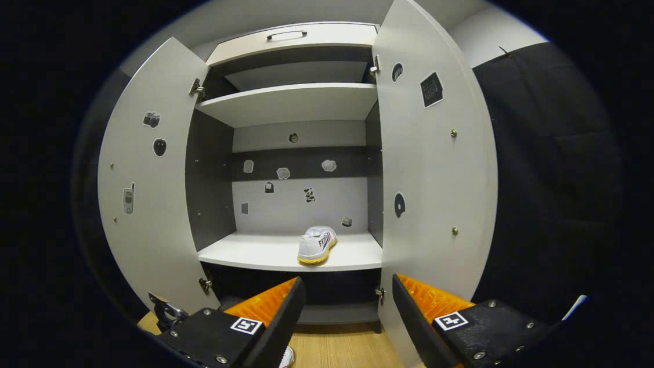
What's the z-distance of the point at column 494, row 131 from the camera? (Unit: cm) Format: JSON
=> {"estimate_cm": 9.3}
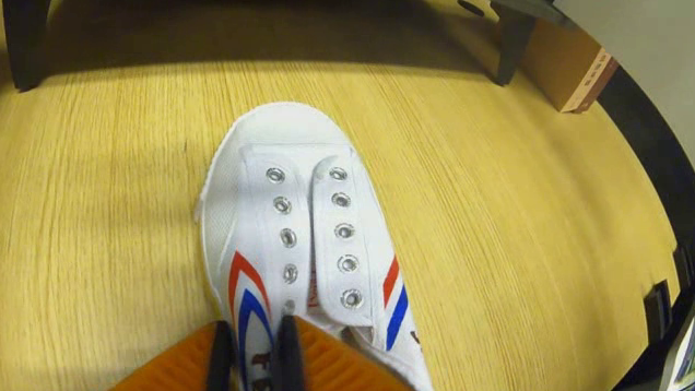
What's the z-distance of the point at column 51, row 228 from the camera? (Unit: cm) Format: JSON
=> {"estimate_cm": 14.5}
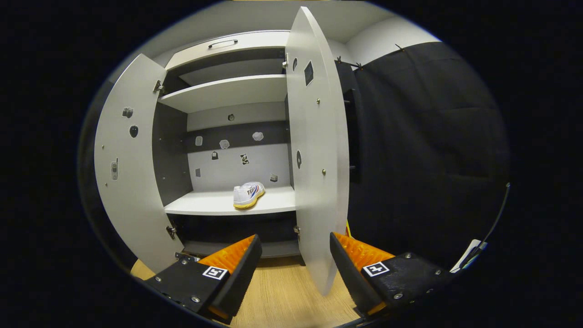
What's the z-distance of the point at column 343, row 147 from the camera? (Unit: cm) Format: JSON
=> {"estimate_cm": 14.2}
